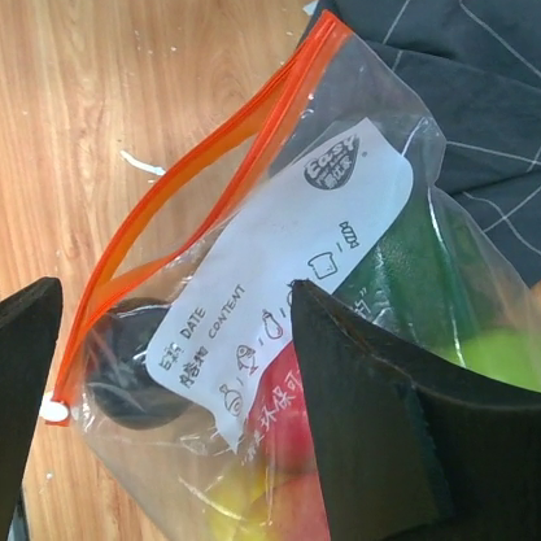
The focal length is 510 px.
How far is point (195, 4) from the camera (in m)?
0.307
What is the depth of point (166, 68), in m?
0.308
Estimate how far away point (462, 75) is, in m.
0.245
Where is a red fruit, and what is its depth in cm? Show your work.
Position in the image: (279, 418)
Edges: (266, 369), (285, 471)
Size in the image = √((285 - 266)² + (471 - 369)²) = 104 px
True size ≈ 3.8 cm
Depth = focal length × true size / size in the image = 510 × 3.8 / 104 = 18.6 cm
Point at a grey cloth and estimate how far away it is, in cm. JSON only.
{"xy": [483, 12], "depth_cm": 24.8}
